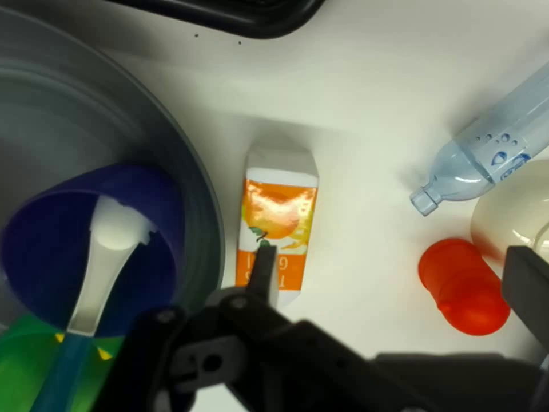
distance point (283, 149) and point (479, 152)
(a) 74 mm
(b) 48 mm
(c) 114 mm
(c) 114 mm
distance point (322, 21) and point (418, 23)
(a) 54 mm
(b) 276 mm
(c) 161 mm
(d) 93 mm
(a) 54 mm
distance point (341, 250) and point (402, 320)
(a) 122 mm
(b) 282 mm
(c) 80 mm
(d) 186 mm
(c) 80 mm
